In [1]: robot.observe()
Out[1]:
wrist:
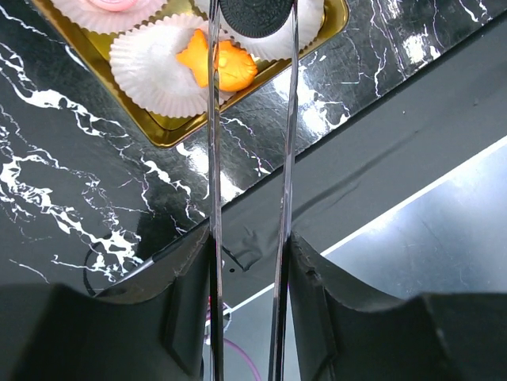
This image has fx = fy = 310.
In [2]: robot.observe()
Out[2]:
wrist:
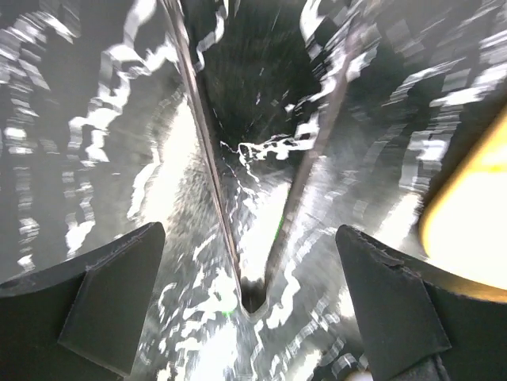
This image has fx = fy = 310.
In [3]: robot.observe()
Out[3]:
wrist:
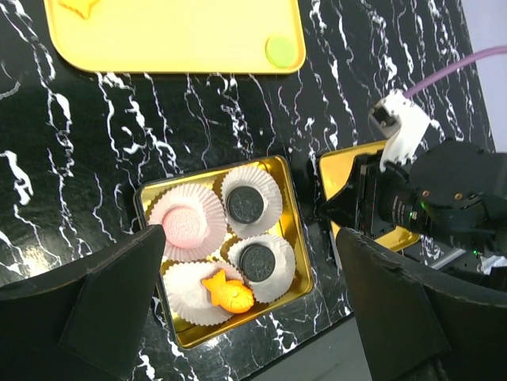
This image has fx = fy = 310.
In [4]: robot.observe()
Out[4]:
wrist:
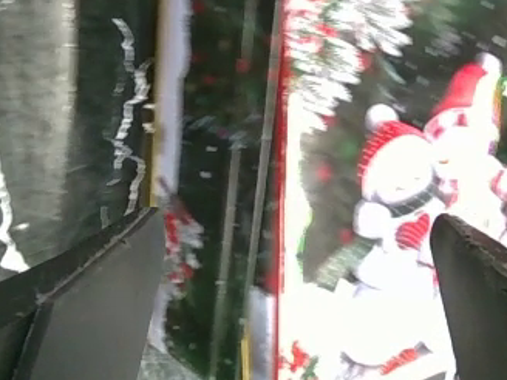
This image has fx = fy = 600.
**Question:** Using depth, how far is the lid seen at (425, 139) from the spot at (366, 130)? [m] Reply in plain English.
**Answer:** My estimate is 0.032 m.

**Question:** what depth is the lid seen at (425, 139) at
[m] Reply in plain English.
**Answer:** About 0.222 m from the camera.

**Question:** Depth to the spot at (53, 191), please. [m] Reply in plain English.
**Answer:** The spot at (53, 191) sits about 0.209 m away.

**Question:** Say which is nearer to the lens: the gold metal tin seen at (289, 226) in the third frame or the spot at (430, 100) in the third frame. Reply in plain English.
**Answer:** That would be the gold metal tin seen at (289, 226) in the third frame.

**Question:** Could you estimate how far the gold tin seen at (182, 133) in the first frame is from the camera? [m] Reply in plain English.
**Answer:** I'd estimate 0.248 m.

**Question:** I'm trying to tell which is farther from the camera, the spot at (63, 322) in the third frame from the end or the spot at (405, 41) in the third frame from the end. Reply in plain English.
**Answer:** The spot at (405, 41) in the third frame from the end, I'd say.

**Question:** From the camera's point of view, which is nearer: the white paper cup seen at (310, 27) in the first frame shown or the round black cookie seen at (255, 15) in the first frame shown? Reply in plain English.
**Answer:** Closer: the round black cookie

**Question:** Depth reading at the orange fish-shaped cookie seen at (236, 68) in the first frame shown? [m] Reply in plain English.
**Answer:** Looks like 0.231 m.

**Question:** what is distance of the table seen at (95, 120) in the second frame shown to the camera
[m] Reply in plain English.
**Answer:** Roughly 0.219 m from the viewpoint.

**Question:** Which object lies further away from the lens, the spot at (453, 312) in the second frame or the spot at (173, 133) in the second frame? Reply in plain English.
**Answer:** The spot at (173, 133) in the second frame is deeper.

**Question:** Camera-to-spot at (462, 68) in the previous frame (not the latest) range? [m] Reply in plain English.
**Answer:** Maybe 0.622 m.

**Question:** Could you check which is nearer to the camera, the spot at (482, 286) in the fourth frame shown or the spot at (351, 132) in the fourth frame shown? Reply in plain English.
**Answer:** The spot at (482, 286) in the fourth frame shown.

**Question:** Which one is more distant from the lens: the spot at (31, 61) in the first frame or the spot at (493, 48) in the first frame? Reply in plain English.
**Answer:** The more distant is the spot at (493, 48) in the first frame.

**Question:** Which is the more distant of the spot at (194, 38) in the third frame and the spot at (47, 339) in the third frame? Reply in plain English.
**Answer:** It would be the spot at (194, 38) in the third frame.

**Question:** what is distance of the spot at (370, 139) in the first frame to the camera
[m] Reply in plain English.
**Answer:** I'd estimate 0.316 m.

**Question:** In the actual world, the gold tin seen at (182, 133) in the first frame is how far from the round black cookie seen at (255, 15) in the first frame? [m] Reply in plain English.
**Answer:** They're about 0.124 m apart.

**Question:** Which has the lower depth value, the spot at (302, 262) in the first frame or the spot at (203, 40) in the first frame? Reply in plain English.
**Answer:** Going with the spot at (302, 262) in the first frame.

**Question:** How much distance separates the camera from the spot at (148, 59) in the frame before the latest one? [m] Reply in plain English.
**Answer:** Roughly 0.352 m from the viewpoint.

